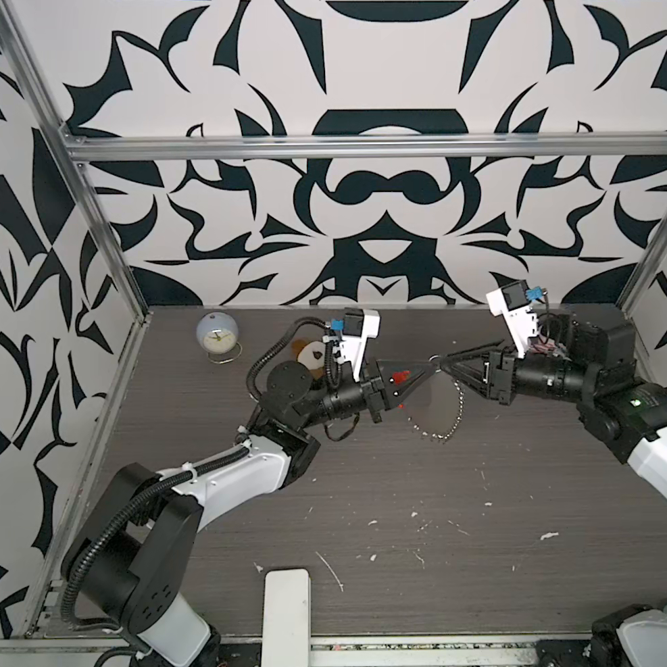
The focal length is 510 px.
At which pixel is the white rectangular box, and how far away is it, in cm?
(287, 593), 78.0 cm
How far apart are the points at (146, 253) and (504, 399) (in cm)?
90.2
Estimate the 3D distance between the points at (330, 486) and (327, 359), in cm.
38.0
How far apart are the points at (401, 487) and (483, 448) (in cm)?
18.7
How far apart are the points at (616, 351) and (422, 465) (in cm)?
49.5
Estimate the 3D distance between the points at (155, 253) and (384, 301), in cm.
54.6
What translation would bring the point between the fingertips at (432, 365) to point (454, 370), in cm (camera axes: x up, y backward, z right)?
-0.6, 3.2, 2.5
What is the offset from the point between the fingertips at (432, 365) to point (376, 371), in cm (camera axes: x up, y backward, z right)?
-0.7, 4.1, -7.9
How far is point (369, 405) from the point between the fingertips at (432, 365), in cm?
10.9
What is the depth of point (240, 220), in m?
1.104
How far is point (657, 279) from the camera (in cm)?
118.1
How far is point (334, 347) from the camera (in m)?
0.675
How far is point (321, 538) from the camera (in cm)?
88.7
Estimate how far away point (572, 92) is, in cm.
90.4
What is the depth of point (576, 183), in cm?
104.3
